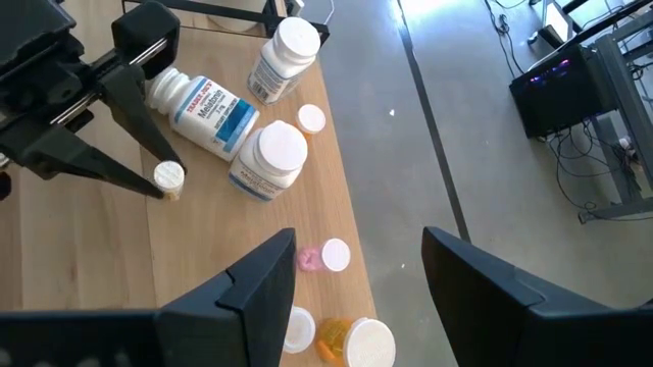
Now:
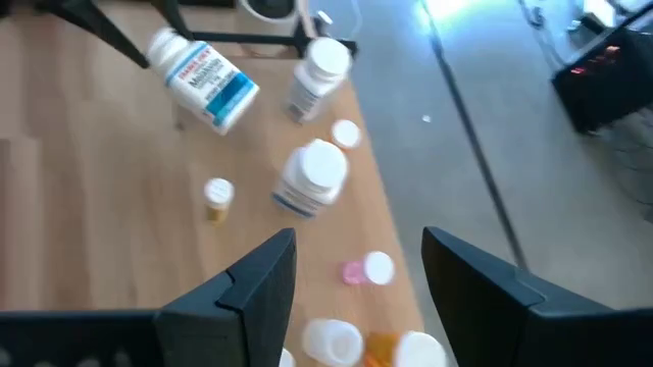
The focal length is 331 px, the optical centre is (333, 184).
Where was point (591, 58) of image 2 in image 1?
[547, 69]
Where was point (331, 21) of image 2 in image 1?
[303, 4]
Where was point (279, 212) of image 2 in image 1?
[234, 194]
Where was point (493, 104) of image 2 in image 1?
[455, 103]
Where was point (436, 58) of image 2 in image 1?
[405, 54]
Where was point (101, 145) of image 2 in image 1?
hidden
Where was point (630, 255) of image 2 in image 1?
[563, 252]
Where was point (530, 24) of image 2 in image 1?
[495, 31]
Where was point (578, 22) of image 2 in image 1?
[536, 33]
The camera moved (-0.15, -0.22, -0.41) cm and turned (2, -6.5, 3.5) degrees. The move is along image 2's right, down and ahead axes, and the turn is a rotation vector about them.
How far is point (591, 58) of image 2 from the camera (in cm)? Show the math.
In image 1: (547, 69)
Lens distortion: small
Corrected for the turn = (547, 69) rotated by (-2, 6.5, -3.5) degrees = (593, 58)
Disparity in x = 593 - 591 = 2 px, too small to triangulate
Depth by eye ≈ 219.6 cm
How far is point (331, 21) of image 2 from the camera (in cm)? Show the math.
In image 1: (303, 4)
Lens distortion: small
Corrected for the turn = (303, 4) rotated by (-2, 6.5, -3.5) degrees = (330, 21)
Disparity in x = 330 - 331 = -1 px, too small to triangulate
Depth by eye ≈ 181.0 cm
